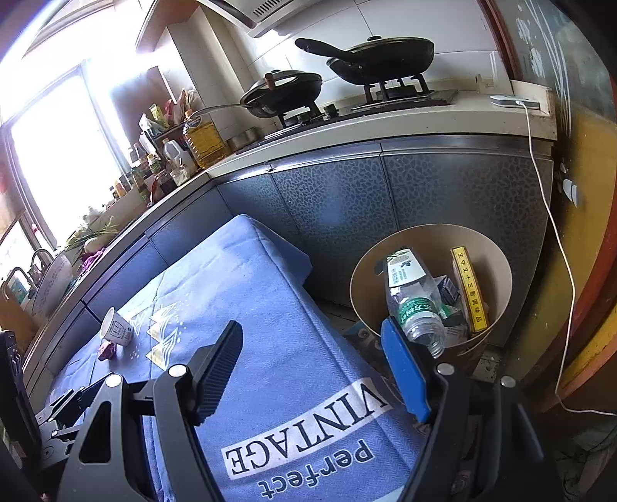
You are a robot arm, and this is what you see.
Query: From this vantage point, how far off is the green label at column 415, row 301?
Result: 218 mm
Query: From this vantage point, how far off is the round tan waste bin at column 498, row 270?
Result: 243 mm
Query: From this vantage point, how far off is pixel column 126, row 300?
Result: 710 mm
